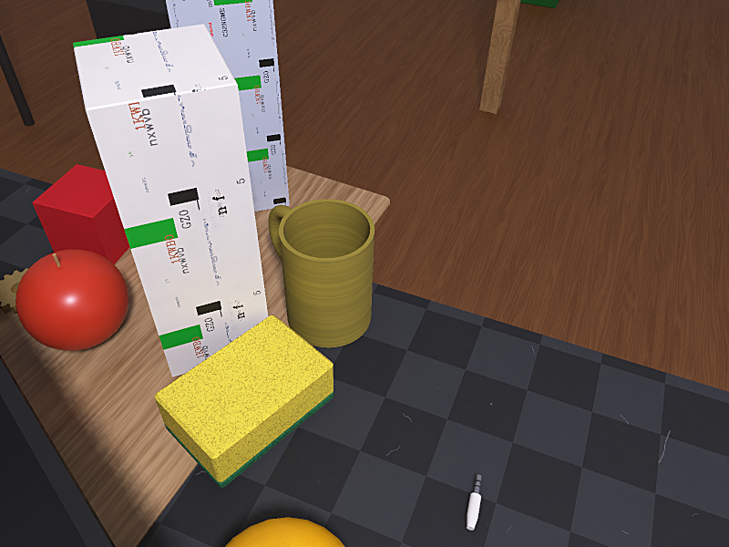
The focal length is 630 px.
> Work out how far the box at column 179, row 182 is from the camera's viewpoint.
344 millimetres
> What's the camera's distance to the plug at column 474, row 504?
378 millimetres
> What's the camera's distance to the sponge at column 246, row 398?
390 millimetres
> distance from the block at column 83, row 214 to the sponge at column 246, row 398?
212 millimetres
